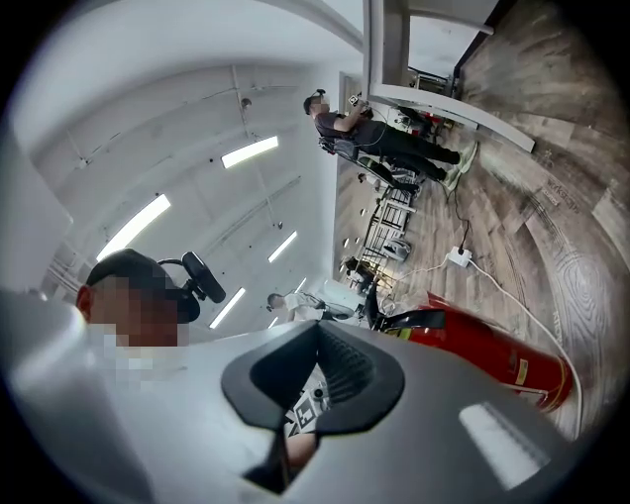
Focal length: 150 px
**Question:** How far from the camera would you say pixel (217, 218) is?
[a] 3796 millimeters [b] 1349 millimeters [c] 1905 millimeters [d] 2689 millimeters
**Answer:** [d] 2689 millimeters

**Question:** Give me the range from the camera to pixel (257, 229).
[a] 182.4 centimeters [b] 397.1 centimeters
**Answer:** [b] 397.1 centimeters

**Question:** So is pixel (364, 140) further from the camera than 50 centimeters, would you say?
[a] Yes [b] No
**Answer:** [a] Yes

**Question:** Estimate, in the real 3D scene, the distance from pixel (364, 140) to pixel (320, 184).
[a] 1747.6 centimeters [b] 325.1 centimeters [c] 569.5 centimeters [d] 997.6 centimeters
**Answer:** [b] 325.1 centimeters

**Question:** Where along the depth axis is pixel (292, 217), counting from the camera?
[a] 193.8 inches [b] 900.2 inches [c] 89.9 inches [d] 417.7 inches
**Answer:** [a] 193.8 inches

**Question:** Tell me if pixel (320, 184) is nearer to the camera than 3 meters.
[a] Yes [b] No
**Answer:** [b] No

